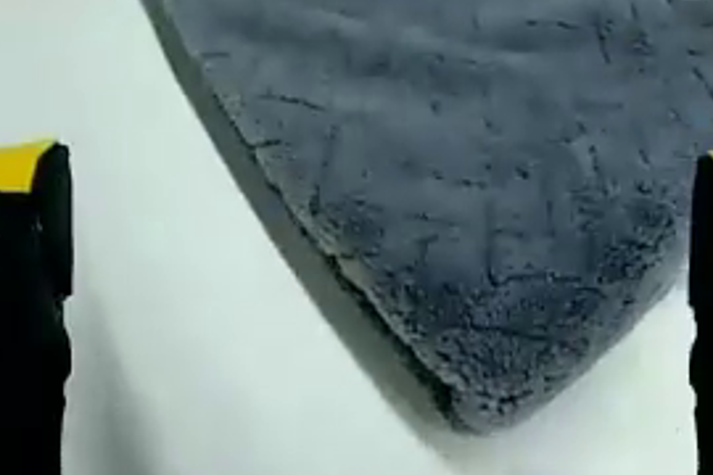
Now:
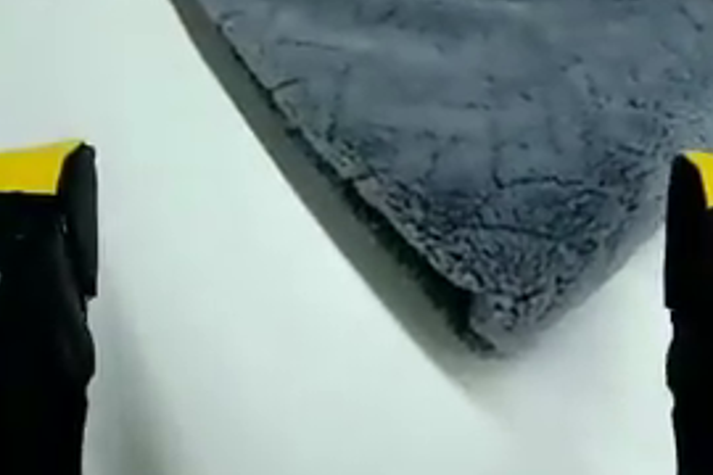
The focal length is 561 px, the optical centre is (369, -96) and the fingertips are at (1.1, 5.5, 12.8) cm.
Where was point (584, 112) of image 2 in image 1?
[588, 197]
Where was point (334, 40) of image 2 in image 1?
[321, 97]
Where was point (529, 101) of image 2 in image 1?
[527, 179]
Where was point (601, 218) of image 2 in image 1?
[596, 316]
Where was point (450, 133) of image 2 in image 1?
[442, 215]
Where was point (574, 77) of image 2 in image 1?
[578, 152]
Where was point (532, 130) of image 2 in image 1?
[529, 216]
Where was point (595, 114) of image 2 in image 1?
[599, 201]
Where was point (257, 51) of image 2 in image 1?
[238, 102]
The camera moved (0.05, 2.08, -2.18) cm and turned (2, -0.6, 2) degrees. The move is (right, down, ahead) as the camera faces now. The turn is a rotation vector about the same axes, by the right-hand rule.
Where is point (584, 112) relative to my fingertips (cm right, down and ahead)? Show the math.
Same point in image 1: (588, 197)
Lens distortion: too large to triangulate
Estimated depth ≈ 14.5 cm
Right of the camera ≈ 6.2 cm
Down from the camera ≈ 6.0 cm
From the fingertips = (right, down, depth) − fingertips = (6.2, 6.0, 14.5) − (1.1, 5.5, 12.8) = (5.1, 0.5, 1.7) cm
Is that point where the fingertips would close? no
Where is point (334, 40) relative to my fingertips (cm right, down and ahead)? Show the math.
Same point in image 1: (321, 97)
Lens distortion: small
Without the rotation = (321, 97) rotated by (-2, 0.6, -2) degrees = (334, 120)
Shift in y = 120 − 40 = 80 px
Pixels from centre = 120 − (-96) = 216 px
Depth = (focal length × move down − pixels from centre × move ahead) ÷ shift = (561 × 2.08 − 216 × (-2.18)) ÷ 80 = (1166.88 − (-470.88)) ÷ 80 = 1637.76 ÷ 80 = 20.5 cm
Right of the camera = (x − centre x) × depth ÷ focal length = (334 − 369) × 20.5 ÷ 561 = -1.3 cm
Down from the camera = (y − centre y) × depth ÷ focal length = (40 − (-96)) × 20.5 ÷ 561 = 5.0 cm
From the fingertips = (right, down, depth) − fingertips = (-1.3, 5.0, 20.5) − (1.1, 5.5, 12.8) = (-2.4, -0.5, 7.7) cm
Is that point where the fingertips would close? no
